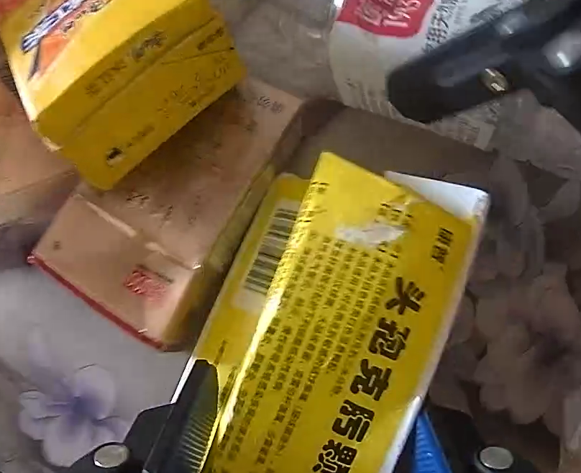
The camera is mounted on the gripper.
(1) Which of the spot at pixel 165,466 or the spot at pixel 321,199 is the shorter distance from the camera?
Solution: The spot at pixel 165,466.
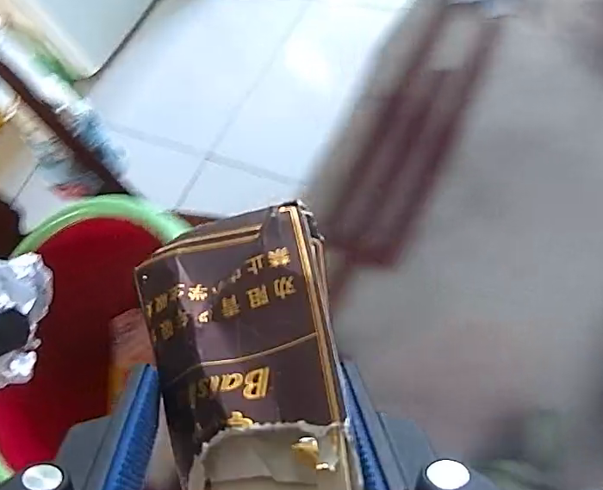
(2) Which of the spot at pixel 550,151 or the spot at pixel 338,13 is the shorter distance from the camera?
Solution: The spot at pixel 550,151.
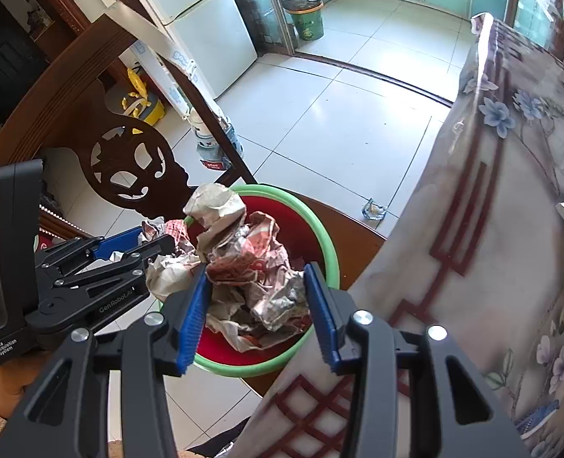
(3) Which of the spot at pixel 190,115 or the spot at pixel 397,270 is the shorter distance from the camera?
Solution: The spot at pixel 397,270.
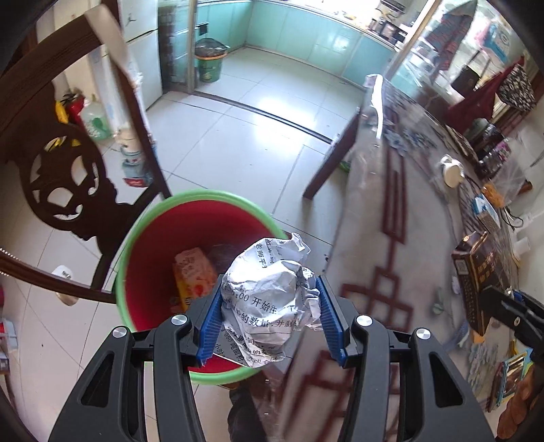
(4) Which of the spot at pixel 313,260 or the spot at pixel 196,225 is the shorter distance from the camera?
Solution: The spot at pixel 196,225.
